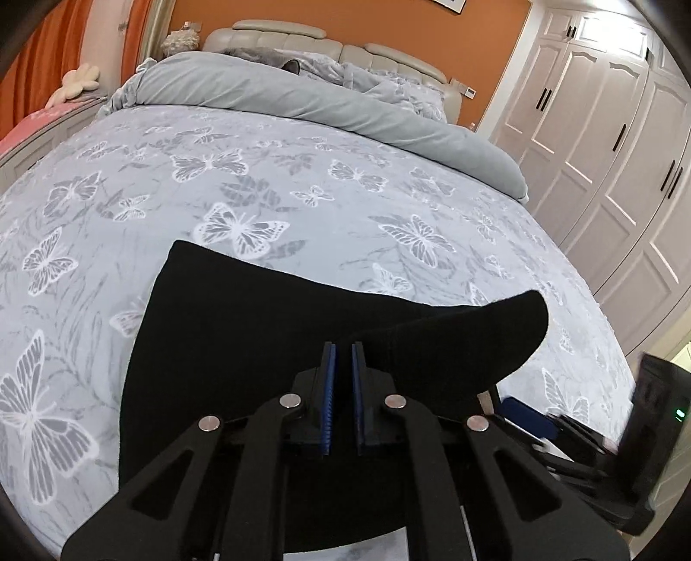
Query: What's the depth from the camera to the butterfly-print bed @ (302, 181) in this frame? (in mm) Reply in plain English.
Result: The butterfly-print bed @ (302, 181) sits about 441 mm away.
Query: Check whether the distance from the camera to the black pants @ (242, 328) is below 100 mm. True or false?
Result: false
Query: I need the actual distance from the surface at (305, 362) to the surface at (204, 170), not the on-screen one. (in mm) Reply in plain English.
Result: Roughly 389 mm.
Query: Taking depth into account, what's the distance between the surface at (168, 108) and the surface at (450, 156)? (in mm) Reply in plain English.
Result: Straight line: 1042 mm.
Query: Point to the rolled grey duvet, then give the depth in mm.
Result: (328, 104), 756 mm
